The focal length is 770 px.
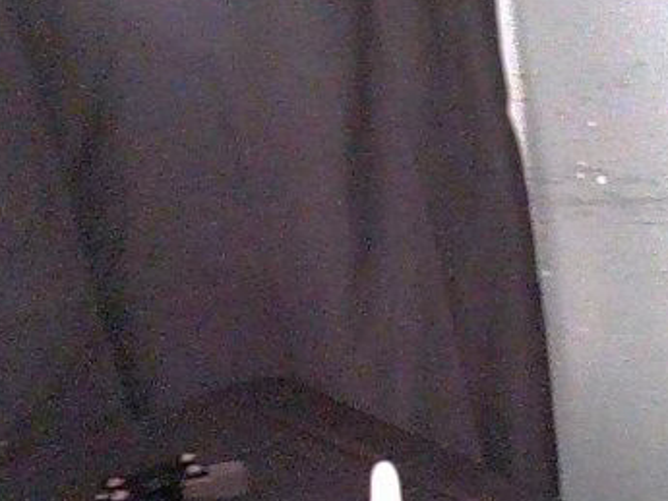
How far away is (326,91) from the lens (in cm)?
83.3

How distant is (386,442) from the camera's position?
0.680m

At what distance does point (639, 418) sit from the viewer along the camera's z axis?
833 millimetres

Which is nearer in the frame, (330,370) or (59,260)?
(59,260)

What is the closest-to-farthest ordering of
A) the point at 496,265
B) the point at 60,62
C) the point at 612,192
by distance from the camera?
the point at 60,62, the point at 612,192, the point at 496,265

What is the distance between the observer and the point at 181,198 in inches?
32.04

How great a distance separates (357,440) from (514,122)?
0.398 meters

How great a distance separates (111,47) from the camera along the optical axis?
2.467ft

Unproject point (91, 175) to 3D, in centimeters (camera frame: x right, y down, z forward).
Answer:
(-24.3, -7.6, 76.9)

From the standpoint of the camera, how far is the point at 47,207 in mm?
751

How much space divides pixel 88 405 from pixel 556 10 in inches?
25.36

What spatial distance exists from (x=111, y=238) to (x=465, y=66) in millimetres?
421

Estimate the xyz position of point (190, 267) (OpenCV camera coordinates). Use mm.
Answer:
(-156, 19, 834)

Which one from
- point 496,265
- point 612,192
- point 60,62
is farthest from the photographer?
point 496,265

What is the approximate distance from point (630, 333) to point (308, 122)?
41.7 cm

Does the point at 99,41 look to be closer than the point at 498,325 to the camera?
Yes

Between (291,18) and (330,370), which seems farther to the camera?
(330,370)

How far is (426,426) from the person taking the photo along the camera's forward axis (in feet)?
3.059

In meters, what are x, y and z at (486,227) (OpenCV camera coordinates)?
(0.174, -0.026, 0.868)

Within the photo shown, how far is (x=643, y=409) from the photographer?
2.715ft

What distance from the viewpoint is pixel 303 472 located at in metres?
0.652

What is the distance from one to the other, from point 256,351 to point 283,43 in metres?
0.346

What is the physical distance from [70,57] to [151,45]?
8.0cm
